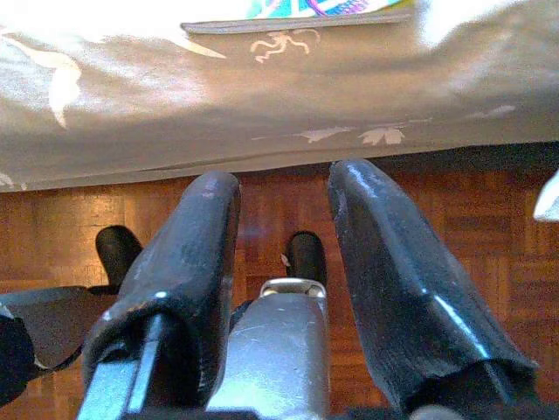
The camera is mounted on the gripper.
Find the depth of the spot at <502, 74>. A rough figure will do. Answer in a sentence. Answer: The camera sees the spot at <502, 74> at a depth of 26 centimetres.
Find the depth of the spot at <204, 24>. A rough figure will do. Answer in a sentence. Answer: The camera sees the spot at <204, 24> at a depth of 24 centimetres.
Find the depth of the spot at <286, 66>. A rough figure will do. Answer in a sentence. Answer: The camera sees the spot at <286, 66> at a depth of 25 centimetres.
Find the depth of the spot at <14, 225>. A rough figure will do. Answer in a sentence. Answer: The camera sees the spot at <14, 225> at a depth of 69 centimetres.
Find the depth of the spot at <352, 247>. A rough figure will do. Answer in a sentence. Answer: The camera sees the spot at <352, 247> at a depth of 8 centimetres.
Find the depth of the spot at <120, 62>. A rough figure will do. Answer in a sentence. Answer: The camera sees the spot at <120, 62> at a depth of 25 centimetres.
